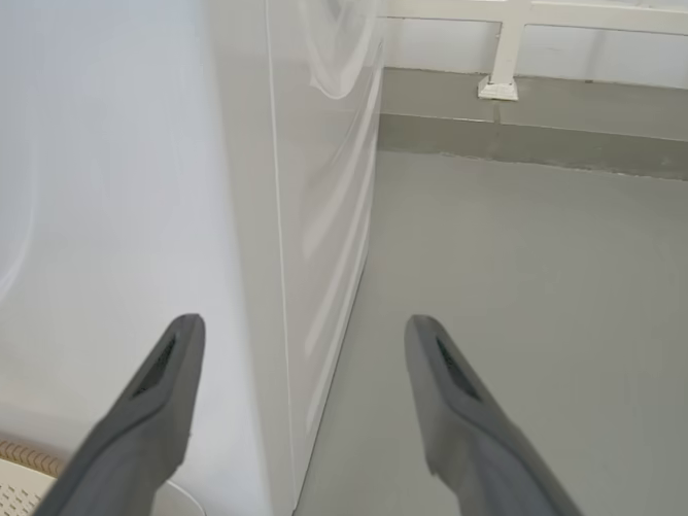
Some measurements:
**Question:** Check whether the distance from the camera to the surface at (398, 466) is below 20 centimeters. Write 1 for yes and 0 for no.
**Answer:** 0

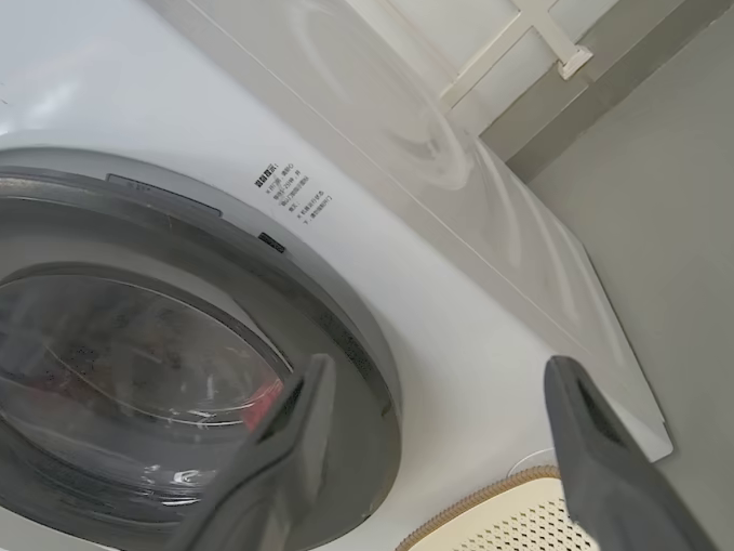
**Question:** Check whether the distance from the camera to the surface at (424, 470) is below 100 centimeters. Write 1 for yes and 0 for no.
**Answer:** 1

